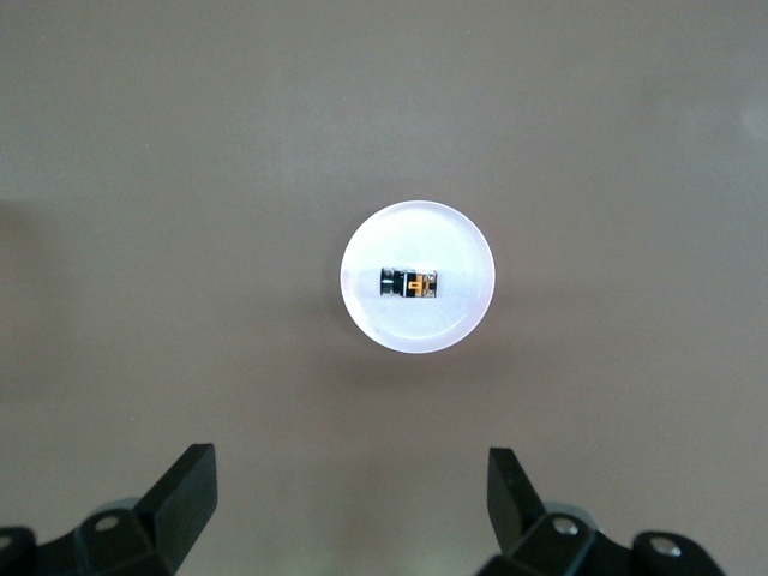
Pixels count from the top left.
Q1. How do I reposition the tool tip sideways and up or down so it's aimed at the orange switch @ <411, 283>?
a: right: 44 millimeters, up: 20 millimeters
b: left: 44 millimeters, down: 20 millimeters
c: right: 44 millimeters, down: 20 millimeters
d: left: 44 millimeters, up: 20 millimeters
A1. a: right: 44 millimeters, up: 20 millimeters

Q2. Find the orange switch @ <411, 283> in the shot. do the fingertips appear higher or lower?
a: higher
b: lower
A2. b: lower

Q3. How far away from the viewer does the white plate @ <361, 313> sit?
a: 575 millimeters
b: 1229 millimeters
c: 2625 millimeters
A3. a: 575 millimeters

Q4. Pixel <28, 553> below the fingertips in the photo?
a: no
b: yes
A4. b: yes

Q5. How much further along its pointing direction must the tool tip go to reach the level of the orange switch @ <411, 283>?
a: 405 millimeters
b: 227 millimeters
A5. a: 405 millimeters

